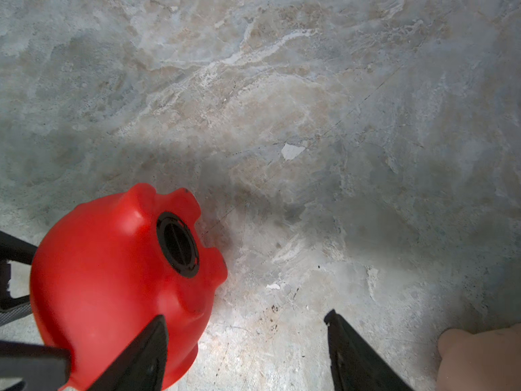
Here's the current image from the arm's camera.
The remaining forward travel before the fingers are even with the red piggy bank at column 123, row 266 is 2.4 cm.
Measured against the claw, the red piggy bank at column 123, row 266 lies left.
